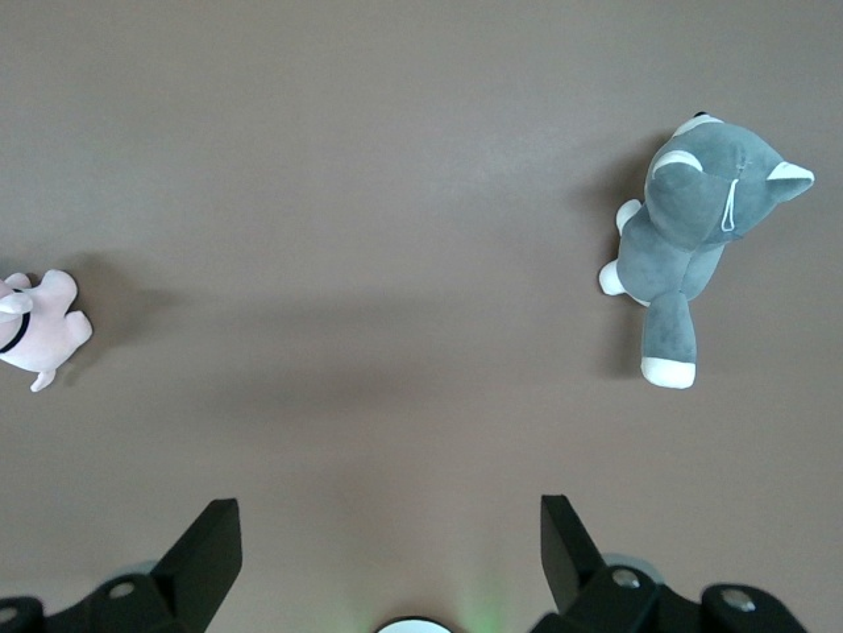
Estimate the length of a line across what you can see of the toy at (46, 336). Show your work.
Physical size ≈ 14.1 cm
Edges: (46, 274), (46, 387)
Apparent size = 387 - 274 = 113 px
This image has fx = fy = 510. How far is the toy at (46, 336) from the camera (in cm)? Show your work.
Depth = focal length × physical size / apparent size = 510 × 14.1 / 113 = 63.6 cm
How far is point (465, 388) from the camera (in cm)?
64.4
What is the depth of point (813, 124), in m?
0.569
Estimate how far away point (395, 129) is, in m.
0.585
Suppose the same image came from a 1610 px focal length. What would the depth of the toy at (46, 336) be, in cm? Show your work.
Depth = focal length × physical size / apparent size = 1610 × 14.1 / 113 = 200.9 cm
